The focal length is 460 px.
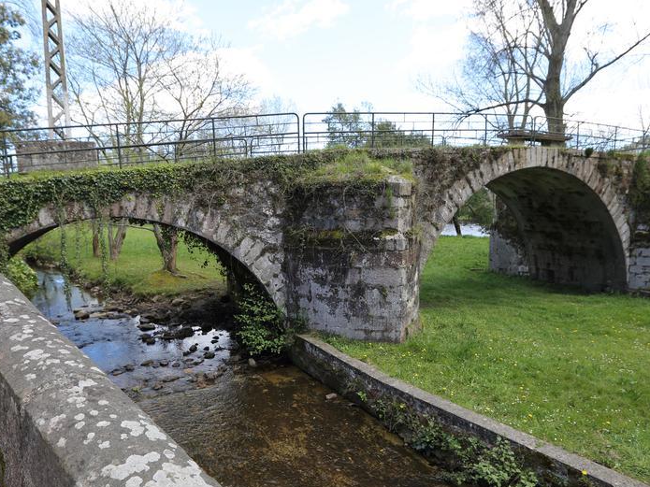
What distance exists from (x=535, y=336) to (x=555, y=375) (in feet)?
8.02

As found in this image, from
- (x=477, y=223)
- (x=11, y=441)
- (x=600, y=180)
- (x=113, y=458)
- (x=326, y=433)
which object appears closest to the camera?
(x=113, y=458)

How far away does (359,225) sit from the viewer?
8675 millimetres

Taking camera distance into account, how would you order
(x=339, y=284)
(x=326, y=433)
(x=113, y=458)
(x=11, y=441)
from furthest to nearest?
(x=339, y=284), (x=326, y=433), (x=11, y=441), (x=113, y=458)

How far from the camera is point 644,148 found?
47.4ft

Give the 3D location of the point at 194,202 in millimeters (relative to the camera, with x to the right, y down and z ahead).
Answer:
(-2586, -809, 9136)

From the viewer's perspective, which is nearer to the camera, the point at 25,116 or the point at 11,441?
the point at 11,441

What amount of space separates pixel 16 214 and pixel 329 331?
6.00 metres

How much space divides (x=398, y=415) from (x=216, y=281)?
35.2 ft

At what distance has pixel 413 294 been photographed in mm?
9370

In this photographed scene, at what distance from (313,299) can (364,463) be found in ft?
12.1

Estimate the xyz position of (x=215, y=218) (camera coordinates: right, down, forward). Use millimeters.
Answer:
(-2209, -506, 9331)

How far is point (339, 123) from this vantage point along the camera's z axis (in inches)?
453

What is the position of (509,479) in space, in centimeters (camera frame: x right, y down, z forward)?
(215, 276, 532)

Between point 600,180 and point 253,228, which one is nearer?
point 253,228

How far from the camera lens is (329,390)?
27.1ft

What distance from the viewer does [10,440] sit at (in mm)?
1965

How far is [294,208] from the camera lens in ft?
31.3

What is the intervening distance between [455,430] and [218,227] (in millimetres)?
5836

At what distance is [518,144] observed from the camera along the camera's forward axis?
1157cm

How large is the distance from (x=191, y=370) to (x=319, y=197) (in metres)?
4.36

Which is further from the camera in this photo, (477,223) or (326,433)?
(477,223)

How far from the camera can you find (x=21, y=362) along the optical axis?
2051 mm
